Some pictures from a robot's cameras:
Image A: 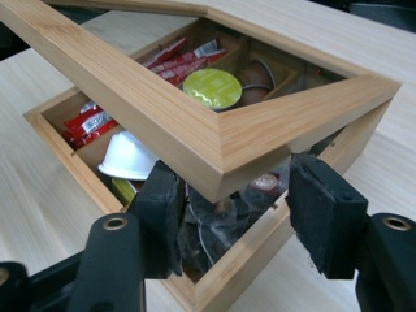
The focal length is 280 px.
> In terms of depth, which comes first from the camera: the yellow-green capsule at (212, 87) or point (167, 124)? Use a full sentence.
In the depth comparison of the yellow-green capsule at (212, 87) and point (167, 124), the closer one is point (167, 124).
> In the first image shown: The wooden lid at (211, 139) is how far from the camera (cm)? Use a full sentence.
From where the picture was taken, the wooden lid at (211, 139) is about 8.8 centimetres away.
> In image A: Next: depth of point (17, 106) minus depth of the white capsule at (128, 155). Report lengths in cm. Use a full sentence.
The difference in camera distance, point (17, 106) minus the white capsule at (128, 155), is 16.5 centimetres.
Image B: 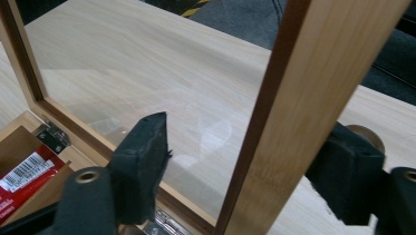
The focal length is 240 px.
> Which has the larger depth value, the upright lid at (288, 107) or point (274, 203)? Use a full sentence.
Depth comparison of the upright lid at (288, 107) and point (274, 203): the farther is point (274, 203).
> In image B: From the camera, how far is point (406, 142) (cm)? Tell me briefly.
Measured from the camera, point (406, 142) is 25.9 centimetres away.
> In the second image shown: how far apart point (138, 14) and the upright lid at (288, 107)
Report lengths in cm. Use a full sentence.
distance from point (138, 14) to the upright lid at (288, 107) is roughly 42.0 centimetres
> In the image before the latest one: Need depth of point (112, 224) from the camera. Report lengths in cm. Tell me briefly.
The range from the camera to point (112, 224) is 6.9 centimetres.
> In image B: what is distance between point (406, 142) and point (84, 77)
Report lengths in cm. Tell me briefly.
The Euclidean distance from point (406, 142) to point (84, 77) measures 41.3 centimetres.
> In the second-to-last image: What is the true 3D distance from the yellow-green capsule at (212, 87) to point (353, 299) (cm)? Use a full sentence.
The estimated distance from point (353, 299) to the yellow-green capsule at (212, 87) is 20.4 centimetres.
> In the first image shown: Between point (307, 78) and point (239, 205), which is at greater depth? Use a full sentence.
Seen from the camera, of point (307, 78) and point (239, 205) the further one is point (307, 78).
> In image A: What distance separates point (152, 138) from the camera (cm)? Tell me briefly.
The camera is separated from point (152, 138) by 9.4 centimetres.
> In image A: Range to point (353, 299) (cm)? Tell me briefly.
Along the camera's viewing axis, point (353, 299) is 20.8 centimetres out.
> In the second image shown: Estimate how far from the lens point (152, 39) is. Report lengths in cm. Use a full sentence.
From the look of it, point (152, 39) is 38.3 centimetres from the camera.
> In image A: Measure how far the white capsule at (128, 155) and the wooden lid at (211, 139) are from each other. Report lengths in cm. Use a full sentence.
The distance from the white capsule at (128, 155) to the wooden lid at (211, 139) is 14.1 centimetres.
